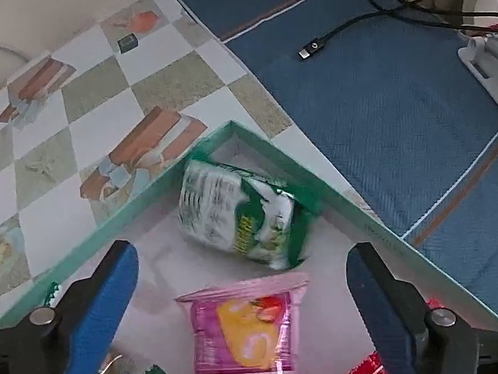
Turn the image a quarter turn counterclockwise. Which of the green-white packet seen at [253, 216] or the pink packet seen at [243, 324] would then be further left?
the green-white packet
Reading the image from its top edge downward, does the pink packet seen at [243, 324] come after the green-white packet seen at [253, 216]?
yes
